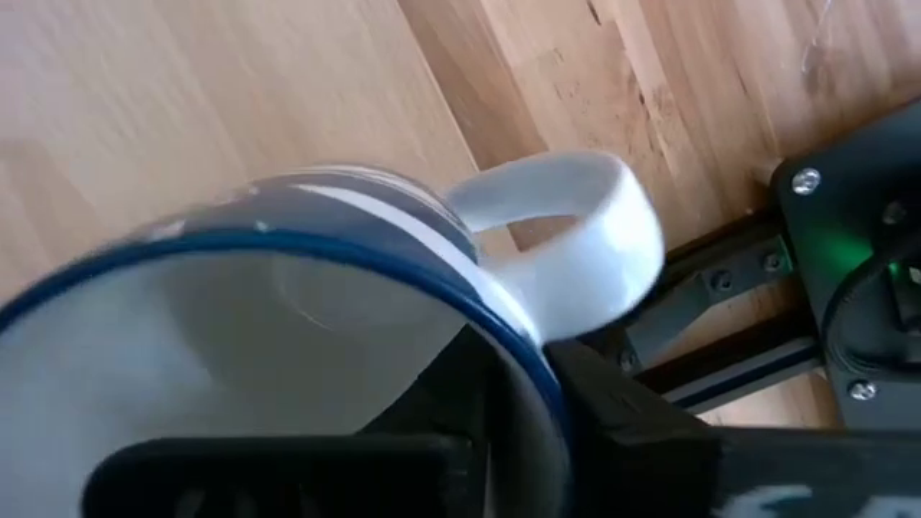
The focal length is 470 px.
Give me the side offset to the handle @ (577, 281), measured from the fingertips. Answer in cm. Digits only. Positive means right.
1.1
